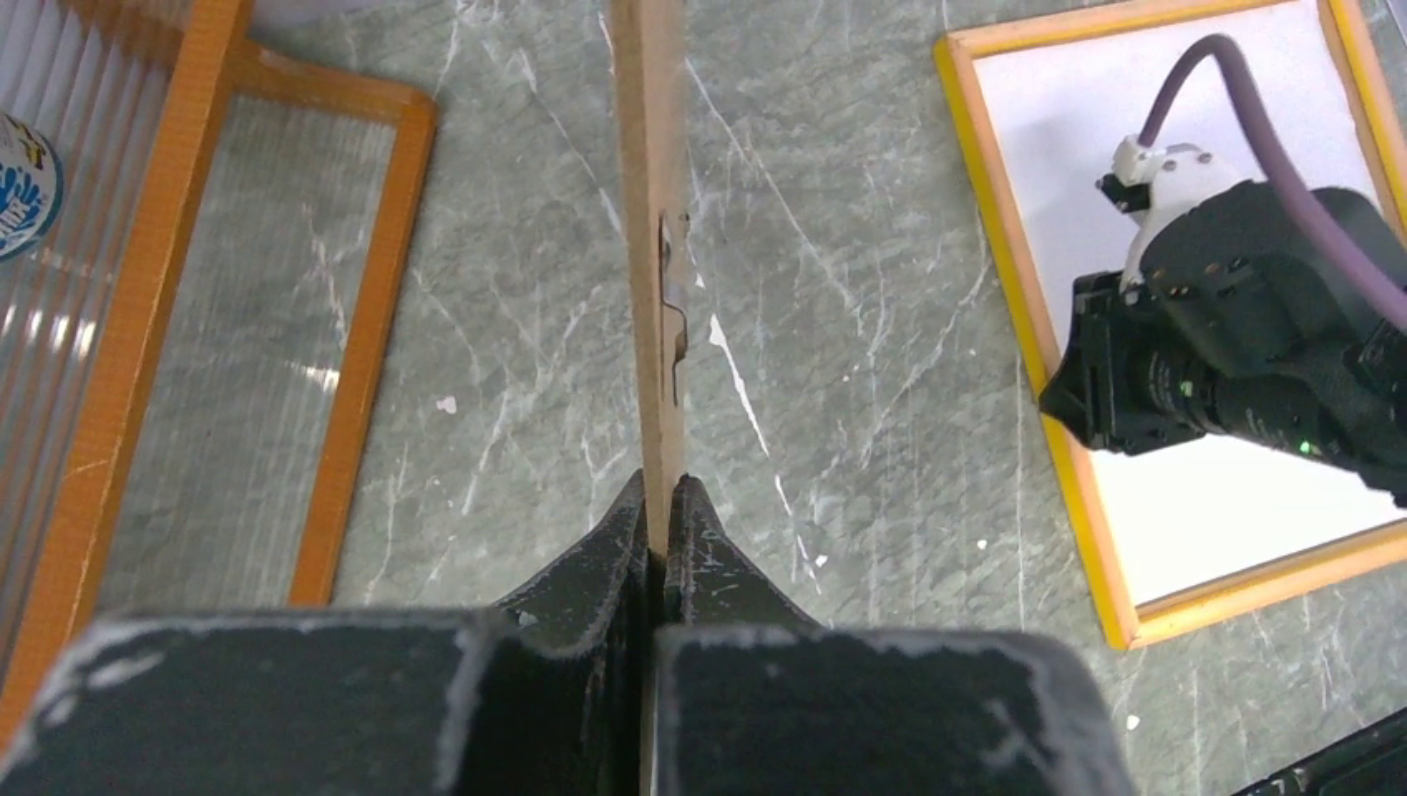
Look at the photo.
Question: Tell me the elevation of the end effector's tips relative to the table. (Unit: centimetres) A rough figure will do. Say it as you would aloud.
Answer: Thirty-two centimetres.

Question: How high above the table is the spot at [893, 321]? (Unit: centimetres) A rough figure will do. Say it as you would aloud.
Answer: Zero centimetres.

